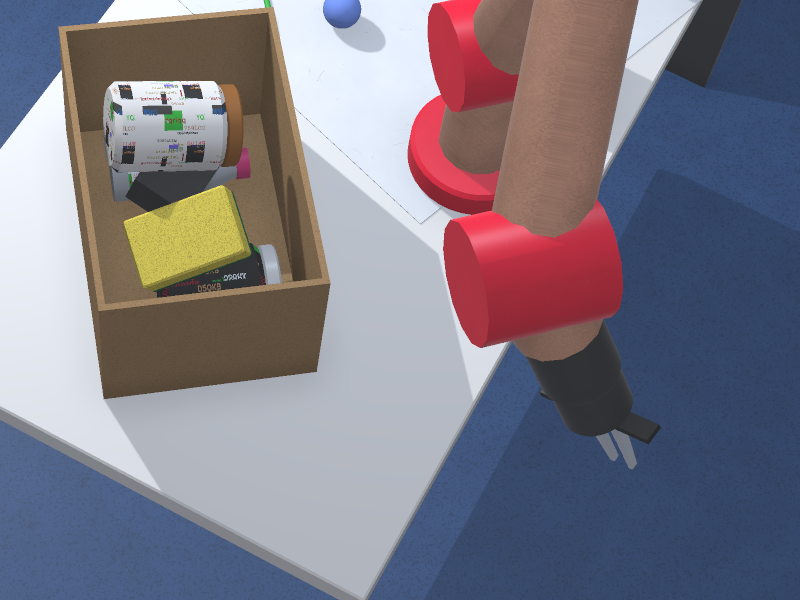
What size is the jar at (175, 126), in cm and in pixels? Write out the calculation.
Actual size: about 12.7 cm
Edge pixels: (103, 126), (243, 126)
Apparent size = 243 - 103 = 140 px
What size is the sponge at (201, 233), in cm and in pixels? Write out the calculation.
Actual size: about 10.3 cm
Edge pixels: (133, 258), (241, 219)
Apparent size = sqrt((241 - 133)^2 + (258 - 219)^2) = 115 px
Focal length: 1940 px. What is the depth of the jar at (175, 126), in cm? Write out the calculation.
Depth = focal length * actual size / apparent size = 1940 * 12.7 / 140 = 176.0 cm
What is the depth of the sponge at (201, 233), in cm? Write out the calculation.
Depth = focal length * actual size / apparent size = 1940 * 10.3 / 115 = 173.8 cm
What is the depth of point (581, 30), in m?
1.458
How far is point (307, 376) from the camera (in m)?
1.826
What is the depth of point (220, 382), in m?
1.809
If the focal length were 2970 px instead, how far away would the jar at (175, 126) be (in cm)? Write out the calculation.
Depth = focal length * actual size / apparent size = 2970 * 12.7 / 140 = 269.4 cm
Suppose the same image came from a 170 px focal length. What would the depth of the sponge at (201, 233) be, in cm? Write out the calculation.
Depth = focal length * actual size / apparent size = 170 * 10.3 / 115 = 15.2 cm
